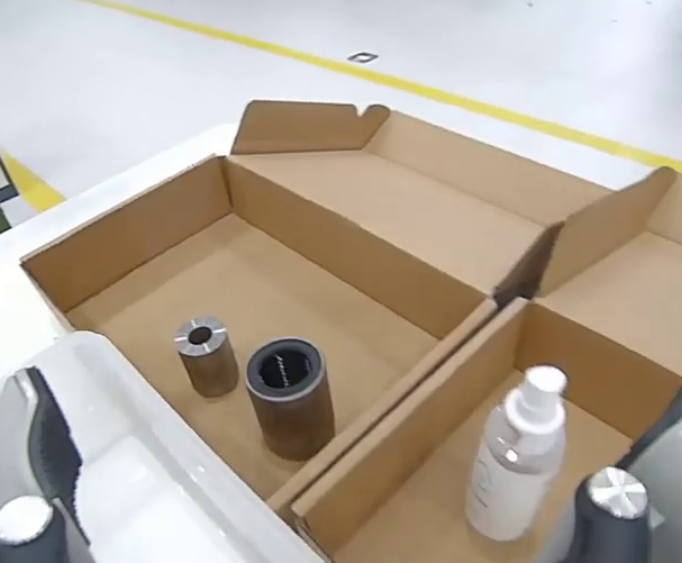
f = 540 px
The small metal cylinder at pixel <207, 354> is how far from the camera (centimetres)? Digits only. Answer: 37
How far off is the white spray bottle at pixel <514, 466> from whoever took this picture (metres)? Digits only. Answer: 0.25
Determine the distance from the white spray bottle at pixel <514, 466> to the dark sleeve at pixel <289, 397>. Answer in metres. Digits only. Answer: 0.13
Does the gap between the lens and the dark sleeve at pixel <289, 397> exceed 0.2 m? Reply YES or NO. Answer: YES
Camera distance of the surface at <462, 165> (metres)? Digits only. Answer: 0.60
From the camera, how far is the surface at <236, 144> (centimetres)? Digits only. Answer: 54
